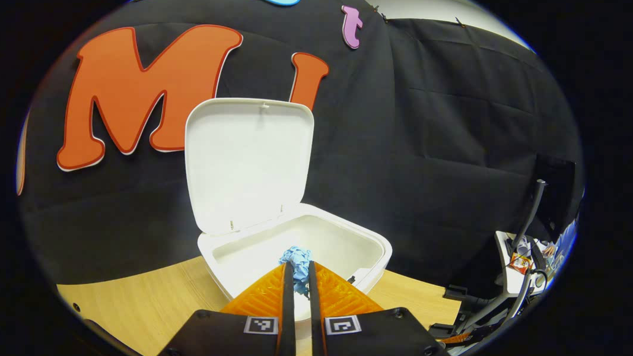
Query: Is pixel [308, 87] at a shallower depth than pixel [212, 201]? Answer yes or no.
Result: No.
